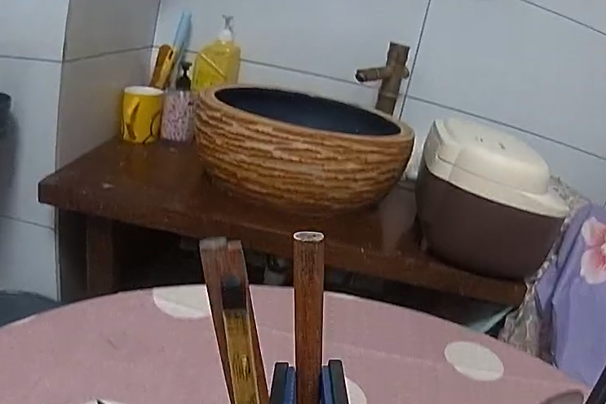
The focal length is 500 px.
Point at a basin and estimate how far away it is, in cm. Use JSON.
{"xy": [300, 152], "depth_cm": 70.1}
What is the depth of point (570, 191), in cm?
94.4
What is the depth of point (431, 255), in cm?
74.8
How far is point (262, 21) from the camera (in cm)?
101.7
